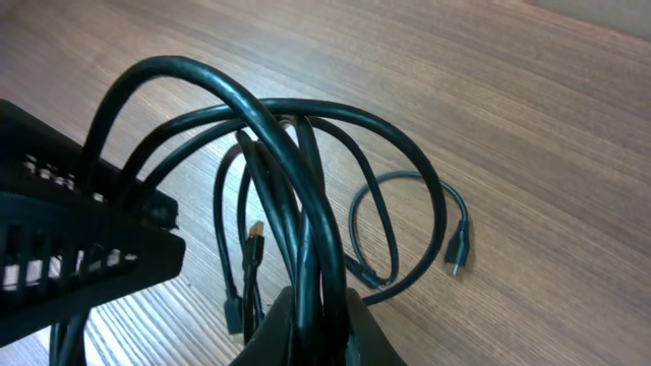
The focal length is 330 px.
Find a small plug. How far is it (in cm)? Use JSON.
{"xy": [458, 249], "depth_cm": 31.1}
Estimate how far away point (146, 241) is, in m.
0.110
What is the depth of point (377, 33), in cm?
42.8
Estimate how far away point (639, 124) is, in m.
0.329
